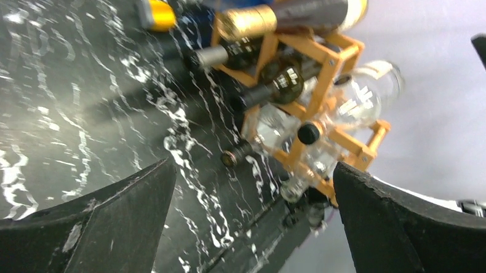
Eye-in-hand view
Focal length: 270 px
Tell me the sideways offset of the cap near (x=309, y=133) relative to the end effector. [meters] right: 0.067
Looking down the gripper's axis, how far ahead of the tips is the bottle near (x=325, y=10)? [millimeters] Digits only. 264
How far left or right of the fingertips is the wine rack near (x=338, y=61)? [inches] right: 4.5
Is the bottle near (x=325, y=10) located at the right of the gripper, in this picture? yes
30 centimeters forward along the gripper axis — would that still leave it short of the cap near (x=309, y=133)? no
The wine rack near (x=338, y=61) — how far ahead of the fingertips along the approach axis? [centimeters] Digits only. 22.2
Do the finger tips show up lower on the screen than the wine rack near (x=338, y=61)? yes
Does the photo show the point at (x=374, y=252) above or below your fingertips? below
